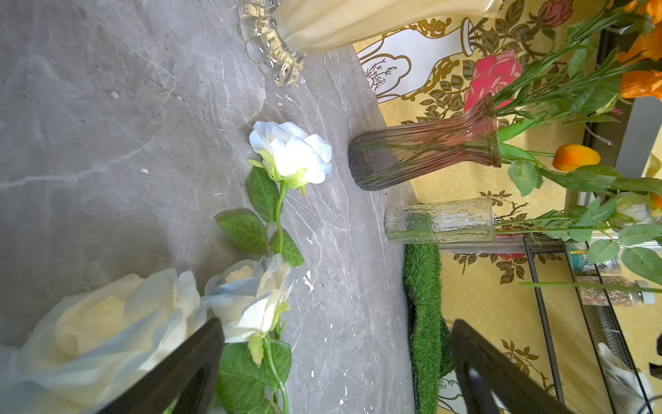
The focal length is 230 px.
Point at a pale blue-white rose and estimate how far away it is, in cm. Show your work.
Position in the image: (295, 153)
Opposite edges: (249, 135), (329, 173)
Size in the image = sqrt((329 - 249)^2 + (173 - 135)^2) = 89 px
Real size: about 8.6 cm
Distance = focal length * real size / size in the image = 230 * 8.6 / 89 = 22.2 cm
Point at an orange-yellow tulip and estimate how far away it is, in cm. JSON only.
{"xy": [575, 156], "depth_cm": 29.9}
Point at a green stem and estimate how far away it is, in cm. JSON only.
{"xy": [283, 186], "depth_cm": 24.5}
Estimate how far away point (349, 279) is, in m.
0.367
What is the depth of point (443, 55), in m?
0.483
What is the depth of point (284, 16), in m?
0.237
